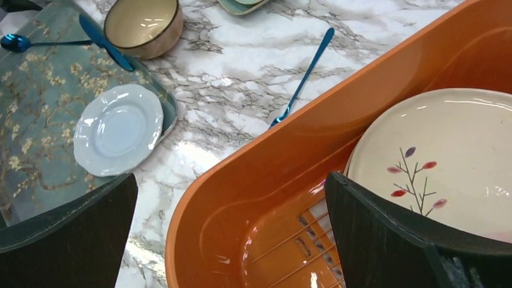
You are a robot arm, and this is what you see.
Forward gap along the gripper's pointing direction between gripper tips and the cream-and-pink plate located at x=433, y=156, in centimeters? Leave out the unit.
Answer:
10
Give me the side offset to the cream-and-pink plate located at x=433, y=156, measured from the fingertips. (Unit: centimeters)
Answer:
right 19
